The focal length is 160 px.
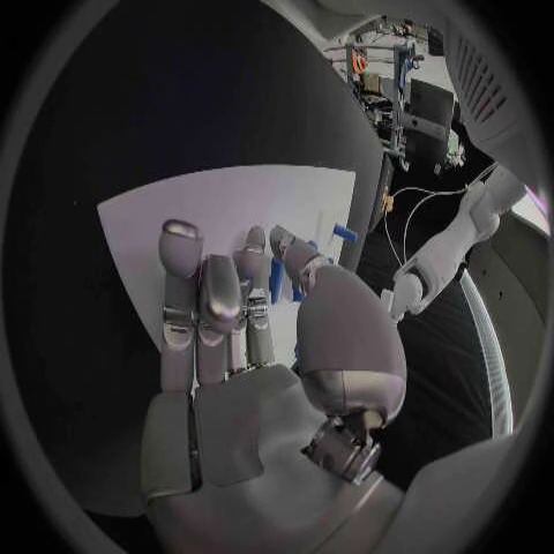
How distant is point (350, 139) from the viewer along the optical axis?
22.0 centimetres

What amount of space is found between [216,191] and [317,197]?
0.146 metres

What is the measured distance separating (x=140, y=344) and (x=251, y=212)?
0.408 feet

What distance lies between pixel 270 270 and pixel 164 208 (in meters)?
0.115

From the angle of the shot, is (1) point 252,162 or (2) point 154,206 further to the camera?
(1) point 252,162

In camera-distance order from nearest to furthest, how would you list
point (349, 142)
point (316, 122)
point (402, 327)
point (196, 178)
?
point (196, 178) < point (316, 122) < point (349, 142) < point (402, 327)

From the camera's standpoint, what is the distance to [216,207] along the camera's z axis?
10.4 cm

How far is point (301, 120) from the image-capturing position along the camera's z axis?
130 millimetres

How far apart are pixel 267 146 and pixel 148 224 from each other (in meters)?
0.104

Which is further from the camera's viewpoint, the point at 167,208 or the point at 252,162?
the point at 252,162

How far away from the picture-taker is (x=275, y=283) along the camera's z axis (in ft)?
0.555

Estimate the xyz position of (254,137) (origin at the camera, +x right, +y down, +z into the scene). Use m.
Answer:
(-0.014, -0.088, 0.105)

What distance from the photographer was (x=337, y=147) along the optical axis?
0.197 meters

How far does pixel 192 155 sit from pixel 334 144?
20.3 cm

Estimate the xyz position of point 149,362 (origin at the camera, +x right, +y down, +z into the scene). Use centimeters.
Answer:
(-10.2, 5.8, 9.7)

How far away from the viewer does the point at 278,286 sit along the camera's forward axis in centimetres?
17.3

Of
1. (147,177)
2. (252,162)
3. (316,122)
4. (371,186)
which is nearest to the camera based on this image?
(147,177)

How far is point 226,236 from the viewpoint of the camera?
0.387ft

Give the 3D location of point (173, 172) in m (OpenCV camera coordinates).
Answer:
(-0.059, -0.050, 0.075)

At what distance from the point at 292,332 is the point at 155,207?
10.95 inches

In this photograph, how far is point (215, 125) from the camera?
0.081m

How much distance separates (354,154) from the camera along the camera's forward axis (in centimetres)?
25.6
